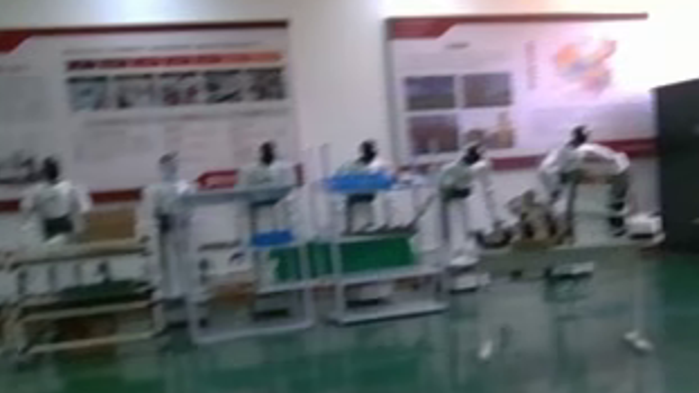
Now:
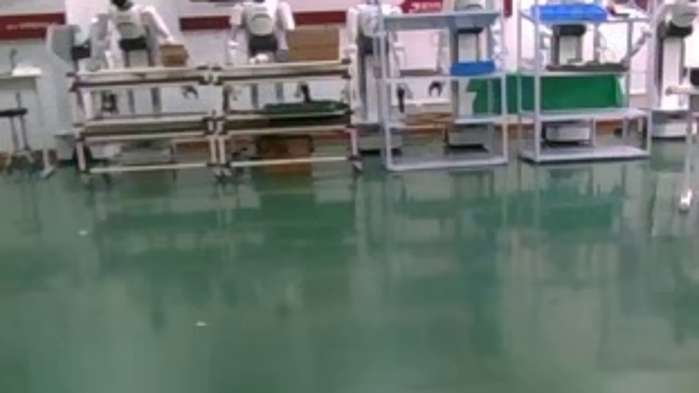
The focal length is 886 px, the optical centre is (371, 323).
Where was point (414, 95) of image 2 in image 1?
[216, 266]
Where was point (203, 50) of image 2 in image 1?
out of view
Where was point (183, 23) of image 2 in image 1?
out of view
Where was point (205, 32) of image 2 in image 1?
out of view
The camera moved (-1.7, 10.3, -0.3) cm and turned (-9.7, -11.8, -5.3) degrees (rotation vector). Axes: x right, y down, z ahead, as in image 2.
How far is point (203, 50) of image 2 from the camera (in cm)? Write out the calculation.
Same point in image 1: out of view, so can't triangulate
Estimated depth ≈ 664.2 cm
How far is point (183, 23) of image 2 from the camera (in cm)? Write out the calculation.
Same point in image 1: out of view, so can't triangulate
Estimated depth ≈ 656.5 cm
